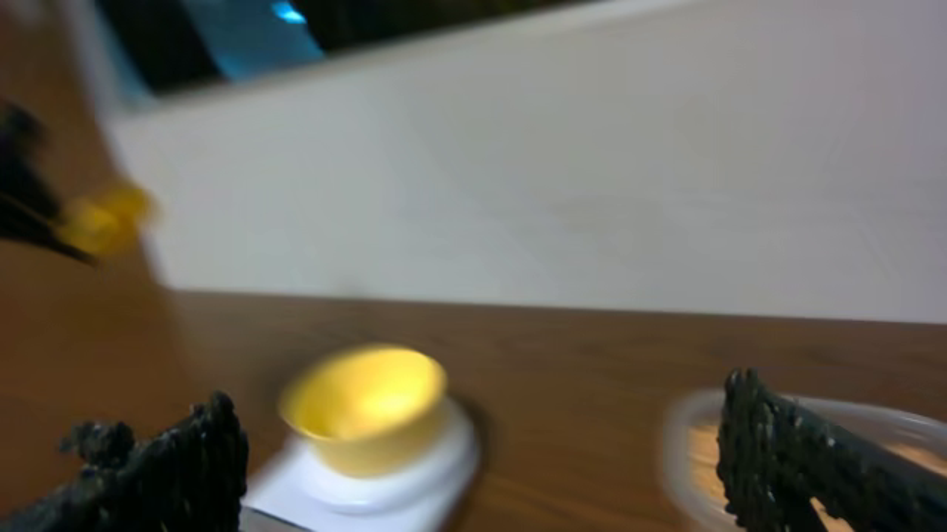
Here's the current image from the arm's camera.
Prompt: Want the white scale at (323,501) farther from the image centre? Push it from which side, left or right?
Response: Right.

Prompt: Sorting the image centre and the white scale at (323,501) by x ascending, which comes first, the object or the centre?
Response: The object.

